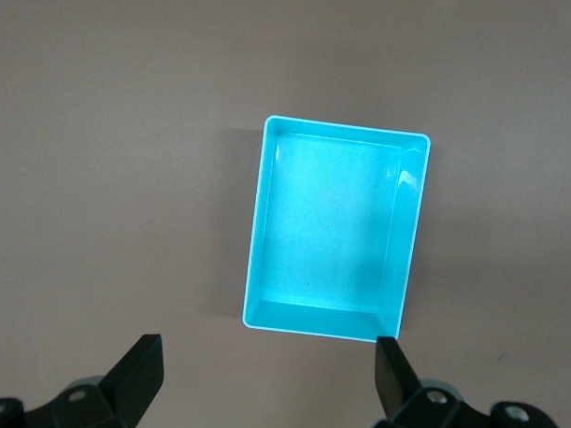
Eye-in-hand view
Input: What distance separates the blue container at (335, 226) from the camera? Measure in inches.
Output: It's roughly 25.0 inches from the lens.
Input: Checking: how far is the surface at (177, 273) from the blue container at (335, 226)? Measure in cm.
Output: 29.6 centimetres
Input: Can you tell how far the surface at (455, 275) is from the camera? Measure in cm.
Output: Looks like 64.0 centimetres.
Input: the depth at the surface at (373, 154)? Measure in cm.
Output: The depth is 62.3 centimetres.
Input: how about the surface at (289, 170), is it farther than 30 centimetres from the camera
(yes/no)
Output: Yes
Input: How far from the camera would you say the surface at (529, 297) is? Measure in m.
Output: Roughly 0.641 metres from the viewpoint.
